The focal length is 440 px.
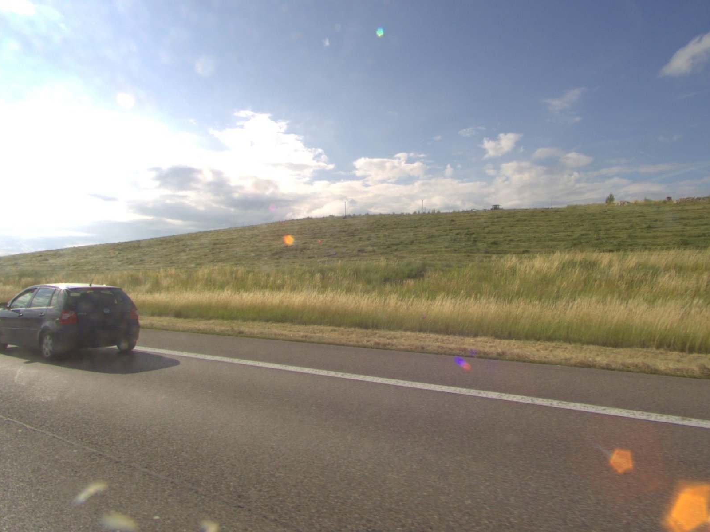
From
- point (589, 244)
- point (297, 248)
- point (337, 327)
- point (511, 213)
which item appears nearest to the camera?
point (337, 327)

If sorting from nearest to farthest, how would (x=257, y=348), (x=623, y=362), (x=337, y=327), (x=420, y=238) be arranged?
(x=623, y=362), (x=257, y=348), (x=337, y=327), (x=420, y=238)

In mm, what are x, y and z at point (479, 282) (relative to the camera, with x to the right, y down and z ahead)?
(6856, 880, 23756)

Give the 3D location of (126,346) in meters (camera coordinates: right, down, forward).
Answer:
(-4.69, 1.60, 9.08)

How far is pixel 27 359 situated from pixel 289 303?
939 cm

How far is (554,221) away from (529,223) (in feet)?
12.6

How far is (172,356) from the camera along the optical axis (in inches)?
346

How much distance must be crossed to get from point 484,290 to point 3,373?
1783cm

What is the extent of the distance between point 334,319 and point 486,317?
200 inches

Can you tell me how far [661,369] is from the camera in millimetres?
7148

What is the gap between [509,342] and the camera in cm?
1086

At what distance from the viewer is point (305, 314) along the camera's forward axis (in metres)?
15.4

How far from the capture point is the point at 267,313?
16598mm

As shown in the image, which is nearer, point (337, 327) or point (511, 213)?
point (337, 327)

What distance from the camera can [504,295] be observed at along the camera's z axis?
19.9 meters

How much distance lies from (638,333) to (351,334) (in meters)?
7.15

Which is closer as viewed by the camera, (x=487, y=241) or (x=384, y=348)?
(x=384, y=348)

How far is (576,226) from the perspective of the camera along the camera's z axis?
1913 inches

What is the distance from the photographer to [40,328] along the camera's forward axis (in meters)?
8.58

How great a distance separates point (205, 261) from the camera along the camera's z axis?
53560mm

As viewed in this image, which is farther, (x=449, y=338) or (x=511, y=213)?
(x=511, y=213)

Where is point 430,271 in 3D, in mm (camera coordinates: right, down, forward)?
(5281, 413, 30362)

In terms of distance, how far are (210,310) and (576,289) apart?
1668 centimetres
